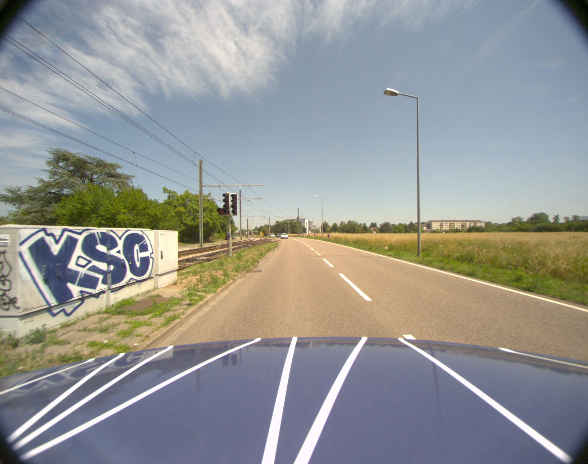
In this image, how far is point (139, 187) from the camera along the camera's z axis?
78.5 ft

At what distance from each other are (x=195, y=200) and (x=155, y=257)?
4035 cm

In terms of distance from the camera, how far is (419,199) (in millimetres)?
10423

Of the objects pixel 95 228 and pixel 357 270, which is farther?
pixel 95 228

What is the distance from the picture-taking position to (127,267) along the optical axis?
409 cm

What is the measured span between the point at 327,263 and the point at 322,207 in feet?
101

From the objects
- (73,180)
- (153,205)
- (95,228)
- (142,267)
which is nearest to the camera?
(142,267)

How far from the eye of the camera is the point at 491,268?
21.9 ft

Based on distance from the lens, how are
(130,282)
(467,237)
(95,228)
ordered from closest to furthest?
1. (130,282)
2. (467,237)
3. (95,228)

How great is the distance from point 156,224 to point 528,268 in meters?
30.9

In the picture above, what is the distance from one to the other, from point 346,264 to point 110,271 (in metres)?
8.82

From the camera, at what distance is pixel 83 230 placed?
18.8 metres

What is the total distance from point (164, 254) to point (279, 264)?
249 inches

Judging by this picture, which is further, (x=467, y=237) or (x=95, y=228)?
(x=95, y=228)

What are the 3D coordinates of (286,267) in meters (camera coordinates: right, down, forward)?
(-0.41, 1.60, 10.02)

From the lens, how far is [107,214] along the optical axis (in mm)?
19673

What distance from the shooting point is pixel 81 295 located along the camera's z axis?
323 centimetres

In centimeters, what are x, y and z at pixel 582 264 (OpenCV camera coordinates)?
(803, 86, 578)

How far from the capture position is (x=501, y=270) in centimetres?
698

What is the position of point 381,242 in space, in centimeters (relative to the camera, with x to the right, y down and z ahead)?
(733, 74, 1745)

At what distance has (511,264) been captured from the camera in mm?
6928

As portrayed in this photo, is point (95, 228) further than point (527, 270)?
Yes

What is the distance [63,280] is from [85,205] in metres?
22.3
